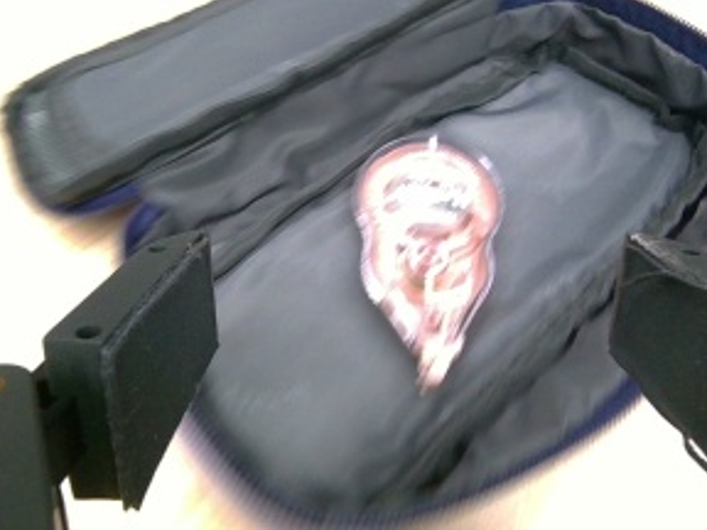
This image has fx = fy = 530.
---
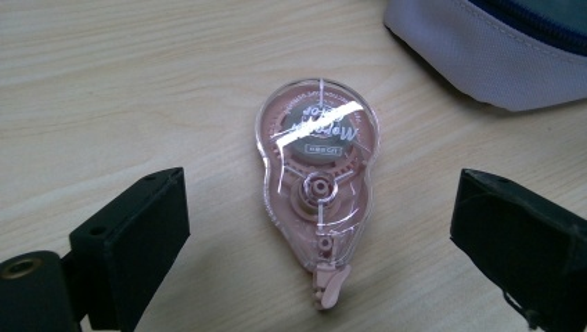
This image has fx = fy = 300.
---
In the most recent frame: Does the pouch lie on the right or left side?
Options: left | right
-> right
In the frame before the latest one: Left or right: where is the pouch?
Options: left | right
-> left
